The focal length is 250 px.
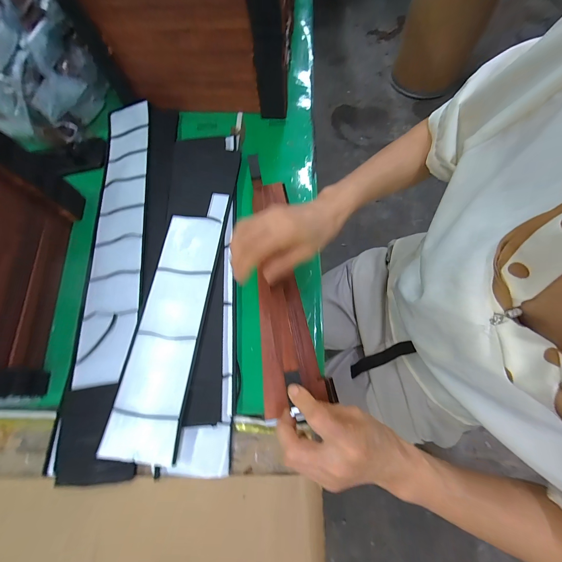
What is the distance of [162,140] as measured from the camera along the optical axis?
0.52 meters

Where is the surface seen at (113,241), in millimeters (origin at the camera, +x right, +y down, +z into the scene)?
(-280, -67, 424)

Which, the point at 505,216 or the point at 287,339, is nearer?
the point at 505,216

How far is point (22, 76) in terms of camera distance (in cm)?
42.9

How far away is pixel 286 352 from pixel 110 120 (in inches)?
24.32

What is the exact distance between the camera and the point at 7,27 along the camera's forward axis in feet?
1.35

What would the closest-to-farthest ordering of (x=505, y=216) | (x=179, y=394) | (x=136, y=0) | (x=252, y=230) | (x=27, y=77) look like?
(x=505, y=216), (x=252, y=230), (x=179, y=394), (x=136, y=0), (x=27, y=77)

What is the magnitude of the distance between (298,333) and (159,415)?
0.661 feet

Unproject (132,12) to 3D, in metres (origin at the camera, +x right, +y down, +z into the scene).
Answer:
(-0.237, -0.427, 0.403)

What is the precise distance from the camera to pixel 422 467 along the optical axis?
0.22 m

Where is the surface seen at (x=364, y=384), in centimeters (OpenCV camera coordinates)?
(15.1, 18.8, 46.1)

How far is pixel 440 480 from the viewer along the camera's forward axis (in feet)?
0.72

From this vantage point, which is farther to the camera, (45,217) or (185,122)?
(185,122)

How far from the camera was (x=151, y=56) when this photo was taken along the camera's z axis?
1.512ft

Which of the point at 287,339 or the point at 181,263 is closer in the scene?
the point at 287,339

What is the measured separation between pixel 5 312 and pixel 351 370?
20.95 inches

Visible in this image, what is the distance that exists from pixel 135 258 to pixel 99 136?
1.070 ft

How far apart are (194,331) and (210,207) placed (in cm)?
20.7

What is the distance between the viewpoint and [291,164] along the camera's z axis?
487 mm

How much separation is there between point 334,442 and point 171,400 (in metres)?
0.22

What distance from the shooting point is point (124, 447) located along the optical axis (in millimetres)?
305

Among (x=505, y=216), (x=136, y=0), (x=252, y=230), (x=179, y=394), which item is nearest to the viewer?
(x=505, y=216)

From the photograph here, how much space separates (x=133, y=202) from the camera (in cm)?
44.9
